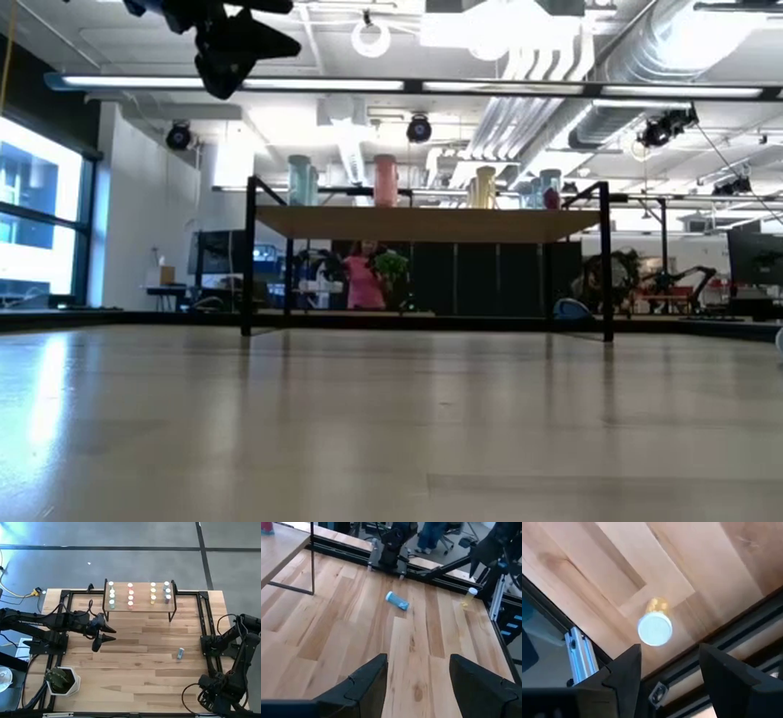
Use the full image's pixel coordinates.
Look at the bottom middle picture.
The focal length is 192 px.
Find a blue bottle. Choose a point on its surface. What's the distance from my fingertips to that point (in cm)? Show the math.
Where the fingertips would meet: pixel (422, 663), depth ≈ 11.0 cm
Blue bottle: pixel (397, 600), depth ≈ 51.8 cm
Forward = object depth - fingertip depth = 51.8 - 11.0 = 40.8 cm
Right of the fingertips ≈ -3.0 cm
Down from the fingertips ≈ -9.7 cm
Straight-line distance = √(forward² + right² + down²) = √(40.8² + (-3.0)² + (-9.7)²) = 42.0 cm
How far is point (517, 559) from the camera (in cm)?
48.6
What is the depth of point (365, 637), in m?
0.421
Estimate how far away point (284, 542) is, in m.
0.321
